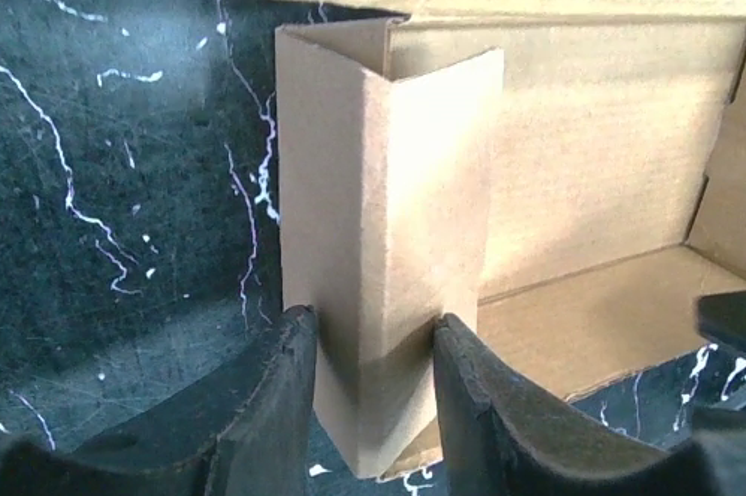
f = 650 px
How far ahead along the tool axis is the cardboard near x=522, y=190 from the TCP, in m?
0.061

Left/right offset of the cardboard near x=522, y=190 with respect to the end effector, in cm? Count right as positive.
4.6

